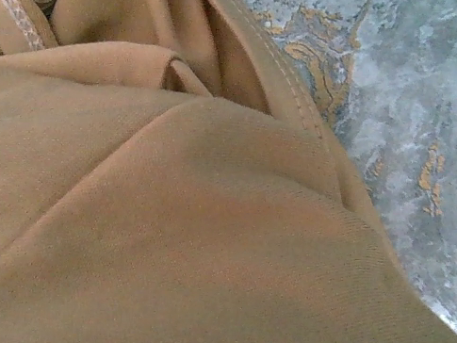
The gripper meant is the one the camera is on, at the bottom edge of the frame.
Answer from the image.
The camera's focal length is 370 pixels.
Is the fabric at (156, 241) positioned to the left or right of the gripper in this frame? Looks like left.
